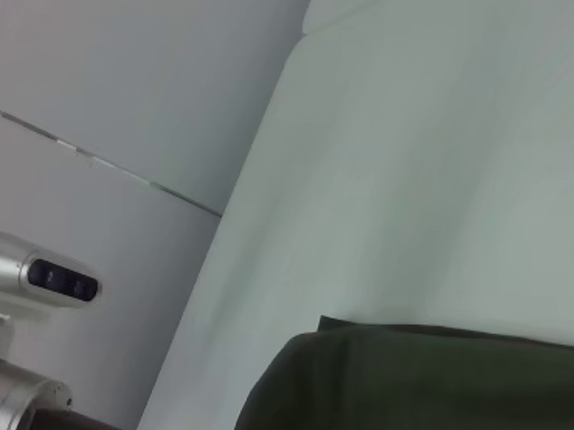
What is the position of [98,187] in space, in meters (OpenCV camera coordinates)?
(-0.200, -0.030, 1.015)

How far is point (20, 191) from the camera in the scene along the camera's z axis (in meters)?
0.986

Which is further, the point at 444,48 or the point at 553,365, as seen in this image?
the point at 444,48

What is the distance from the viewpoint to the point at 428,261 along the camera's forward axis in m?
0.582

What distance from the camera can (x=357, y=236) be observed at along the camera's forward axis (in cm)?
68.7

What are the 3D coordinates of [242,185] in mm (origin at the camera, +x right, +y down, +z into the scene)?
(-45, -30, 972)

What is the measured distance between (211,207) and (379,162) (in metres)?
0.387

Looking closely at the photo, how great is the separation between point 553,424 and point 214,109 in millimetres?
719

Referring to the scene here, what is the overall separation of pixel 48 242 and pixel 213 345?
24.5cm

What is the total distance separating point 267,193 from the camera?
898 millimetres

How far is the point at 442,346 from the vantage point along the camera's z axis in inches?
19.13

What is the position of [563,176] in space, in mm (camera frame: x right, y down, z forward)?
(148, -21, 496)

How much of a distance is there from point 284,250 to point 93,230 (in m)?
0.295

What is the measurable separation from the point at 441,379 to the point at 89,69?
642 mm

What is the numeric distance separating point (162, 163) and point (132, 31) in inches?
5.63

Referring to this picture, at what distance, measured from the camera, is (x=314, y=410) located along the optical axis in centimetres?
58.5

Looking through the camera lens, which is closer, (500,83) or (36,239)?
(500,83)

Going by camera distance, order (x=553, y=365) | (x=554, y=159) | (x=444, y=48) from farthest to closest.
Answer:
1. (x=444, y=48)
2. (x=554, y=159)
3. (x=553, y=365)

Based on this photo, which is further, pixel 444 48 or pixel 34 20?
pixel 34 20

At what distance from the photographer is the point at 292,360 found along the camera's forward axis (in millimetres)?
623

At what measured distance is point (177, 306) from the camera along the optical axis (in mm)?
1052

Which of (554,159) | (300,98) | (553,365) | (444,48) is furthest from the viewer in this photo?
(300,98)

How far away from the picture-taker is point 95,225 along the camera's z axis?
1016 mm
